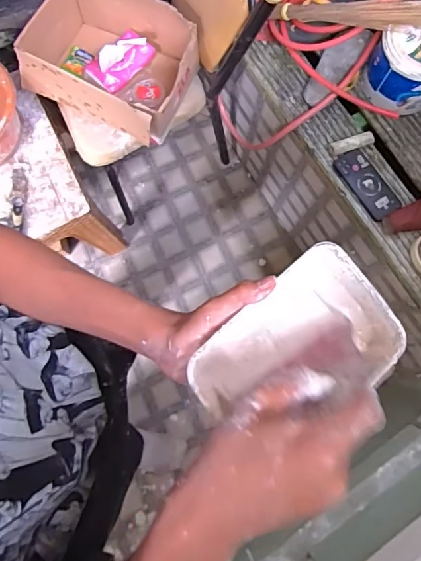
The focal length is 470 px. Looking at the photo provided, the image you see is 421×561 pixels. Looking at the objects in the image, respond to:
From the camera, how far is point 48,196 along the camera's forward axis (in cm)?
112.7

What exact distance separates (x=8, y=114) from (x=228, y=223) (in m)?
0.86

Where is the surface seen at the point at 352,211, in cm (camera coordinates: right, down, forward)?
(33.6, -17.2, 109.0)

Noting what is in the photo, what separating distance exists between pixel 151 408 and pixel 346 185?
886 millimetres

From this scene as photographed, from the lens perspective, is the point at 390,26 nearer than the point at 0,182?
Yes

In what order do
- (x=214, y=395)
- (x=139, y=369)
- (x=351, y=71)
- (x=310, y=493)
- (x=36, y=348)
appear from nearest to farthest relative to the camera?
1. (x=310, y=493)
2. (x=214, y=395)
3. (x=36, y=348)
4. (x=351, y=71)
5. (x=139, y=369)

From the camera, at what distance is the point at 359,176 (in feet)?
3.48

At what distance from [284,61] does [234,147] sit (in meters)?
0.58

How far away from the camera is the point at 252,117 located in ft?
4.19

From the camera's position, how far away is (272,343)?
1.467 ft

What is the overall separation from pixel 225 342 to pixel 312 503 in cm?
14.6

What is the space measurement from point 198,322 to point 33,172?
88.7 centimetres

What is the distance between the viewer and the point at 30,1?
3.280ft

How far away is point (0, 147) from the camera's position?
40.34 inches

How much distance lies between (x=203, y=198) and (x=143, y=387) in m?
0.63

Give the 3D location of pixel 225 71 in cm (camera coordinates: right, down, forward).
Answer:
(3.7, -51.0, 104.7)

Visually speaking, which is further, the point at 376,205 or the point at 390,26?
the point at 376,205

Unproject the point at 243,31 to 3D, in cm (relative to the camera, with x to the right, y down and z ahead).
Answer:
(6.9, -50.8, 85.6)

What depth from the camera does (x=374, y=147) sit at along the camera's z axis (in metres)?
1.09

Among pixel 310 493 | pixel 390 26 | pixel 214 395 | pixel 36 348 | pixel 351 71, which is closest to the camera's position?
pixel 310 493

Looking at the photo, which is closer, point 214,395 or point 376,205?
point 214,395

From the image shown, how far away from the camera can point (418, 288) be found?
3.421 feet

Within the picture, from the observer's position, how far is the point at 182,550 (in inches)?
13.46
